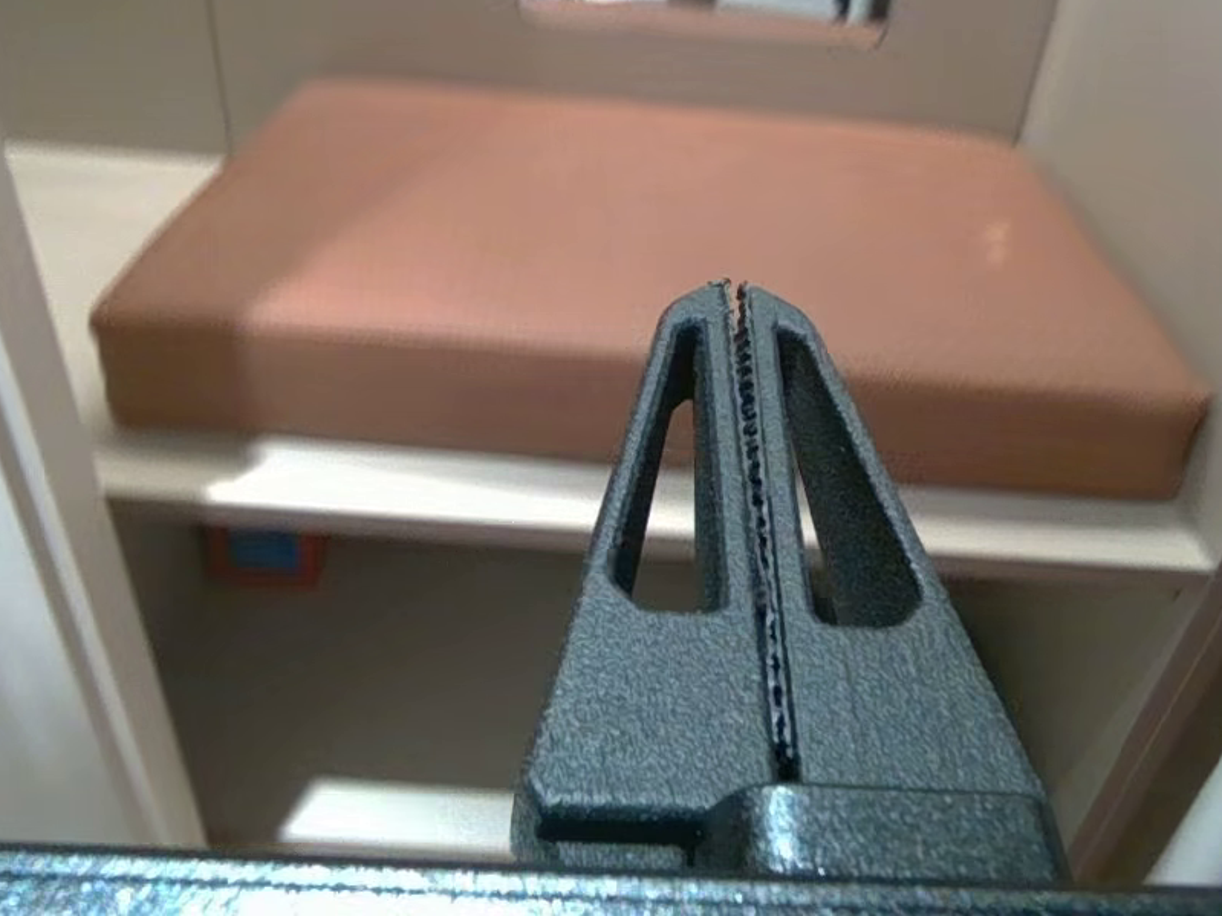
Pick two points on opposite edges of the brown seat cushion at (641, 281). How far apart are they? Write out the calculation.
Physical size ≈ 67.2 cm
Endpoints: (149, 246), (1153, 318)
Apparent size = √((1153 - 149)² + (318 - 246)²) = 1007 px
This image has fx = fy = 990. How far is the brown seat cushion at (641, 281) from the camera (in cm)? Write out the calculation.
Distance from the camera = focal length × physical size / apparent size = 990 × 67.2 / 1007 = 66.1 cm
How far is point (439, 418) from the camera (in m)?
0.612
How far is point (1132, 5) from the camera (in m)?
0.754
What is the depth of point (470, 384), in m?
0.598
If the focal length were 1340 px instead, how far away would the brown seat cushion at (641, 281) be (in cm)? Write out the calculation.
Distance from the camera = focal length × physical size / apparent size = 1340 × 67.2 / 1007 = 89.4 cm
